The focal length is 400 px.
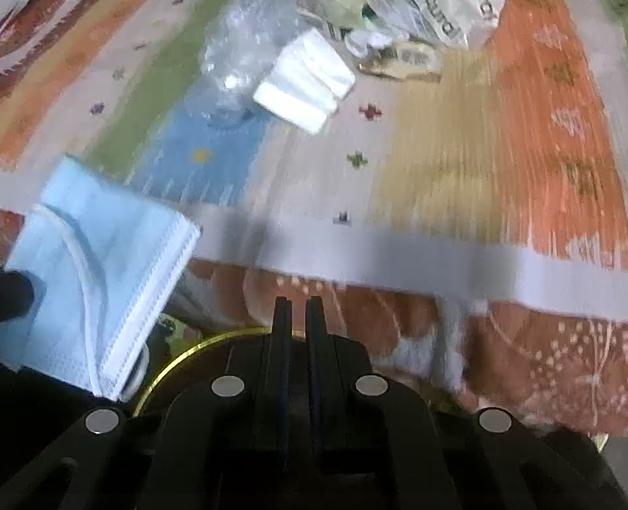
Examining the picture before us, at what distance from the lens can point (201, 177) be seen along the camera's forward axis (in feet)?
1.104

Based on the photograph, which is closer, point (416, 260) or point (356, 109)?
point (416, 260)

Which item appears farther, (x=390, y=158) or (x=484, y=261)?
(x=390, y=158)

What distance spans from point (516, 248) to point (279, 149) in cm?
20.5

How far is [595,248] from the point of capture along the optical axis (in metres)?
0.249

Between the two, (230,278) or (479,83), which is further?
(479,83)

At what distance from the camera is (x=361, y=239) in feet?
0.926

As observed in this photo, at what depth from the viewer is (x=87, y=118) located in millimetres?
413

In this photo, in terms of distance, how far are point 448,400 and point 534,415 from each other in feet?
0.275

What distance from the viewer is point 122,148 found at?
0.373 metres

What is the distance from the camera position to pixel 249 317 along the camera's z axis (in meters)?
0.323

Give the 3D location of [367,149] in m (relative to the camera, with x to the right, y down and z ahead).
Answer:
(0.044, -0.085, 0.315)

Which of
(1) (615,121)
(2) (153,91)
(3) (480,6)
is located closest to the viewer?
(1) (615,121)

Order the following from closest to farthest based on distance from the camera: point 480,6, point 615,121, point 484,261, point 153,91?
1. point 484,261
2. point 615,121
3. point 480,6
4. point 153,91

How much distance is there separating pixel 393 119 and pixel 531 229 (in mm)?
151

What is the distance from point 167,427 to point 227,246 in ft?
0.795

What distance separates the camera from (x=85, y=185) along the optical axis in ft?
0.450

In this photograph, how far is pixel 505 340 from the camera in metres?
0.257

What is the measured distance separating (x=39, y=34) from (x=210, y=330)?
0.751 m

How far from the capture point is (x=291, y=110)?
32.4 centimetres

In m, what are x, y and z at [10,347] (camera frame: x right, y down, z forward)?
(-0.121, 0.042, 0.125)

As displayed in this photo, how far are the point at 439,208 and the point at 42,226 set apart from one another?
0.248 m

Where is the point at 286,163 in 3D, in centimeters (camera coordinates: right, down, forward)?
(-2.2, -7.5, 32.1)
